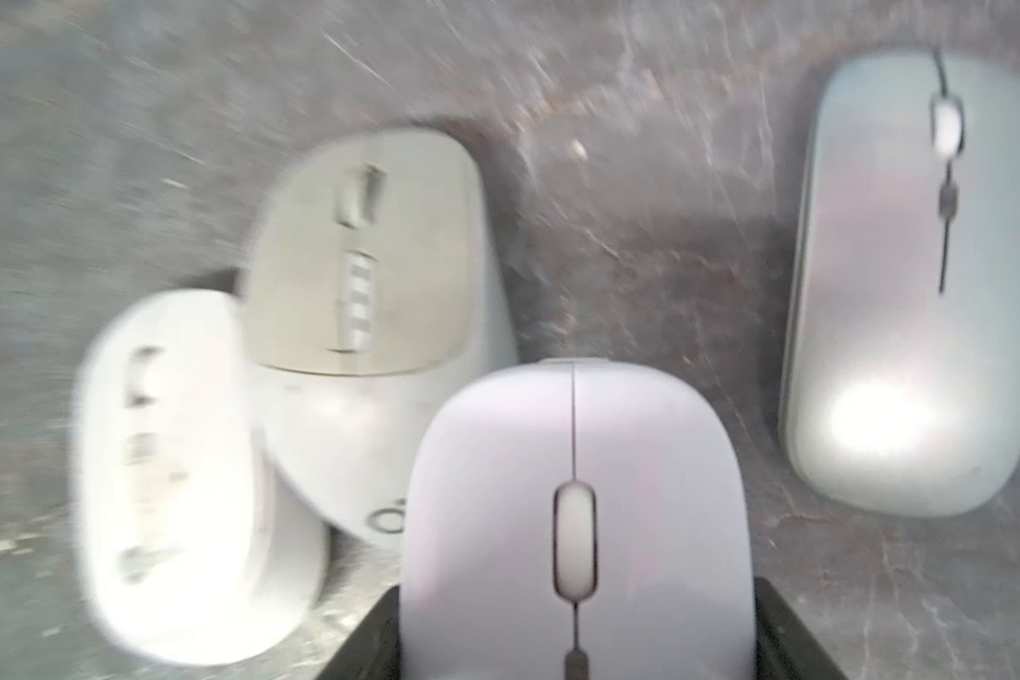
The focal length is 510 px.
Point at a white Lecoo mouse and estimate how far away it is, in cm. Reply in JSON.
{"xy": [200, 541], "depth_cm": 12.8}
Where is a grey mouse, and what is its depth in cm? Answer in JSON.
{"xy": [927, 262], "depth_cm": 12.0}
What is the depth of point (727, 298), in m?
0.146
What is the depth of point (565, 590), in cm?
7.1
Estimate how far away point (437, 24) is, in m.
0.161
